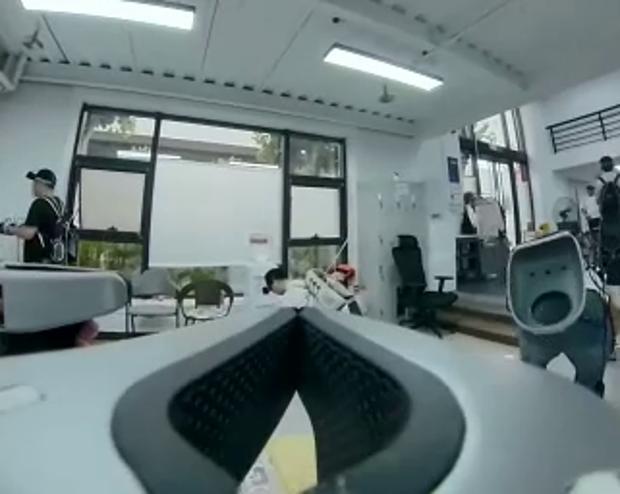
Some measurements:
Prompt: Compare the spot at pixel (232, 182) with the spot at pixel (263, 18): which one is closer to the camera? Reply in plain English.
Response: Looking at the spot at pixel (232, 182) and the spot at pixel (263, 18), what sits nearer the lens is the spot at pixel (263, 18).

Prompt: Need depth of the spot at pixel (333, 31) from the camera. Reply in plain English.
Response: The range from the camera to the spot at pixel (333, 31) is 1.92 meters.

Prompt: Where along the depth axis is the spot at pixel (277, 211), counting from the camera? Reply in plain English.
Response: The depth of the spot at pixel (277, 211) is 3.62 meters.

Prompt: Which is nearer in depth, the spot at pixel (205, 110) or the spot at pixel (348, 178)? Reply in plain English.
Response: Of the spot at pixel (205, 110) and the spot at pixel (348, 178), the camera is closer to the spot at pixel (205, 110).

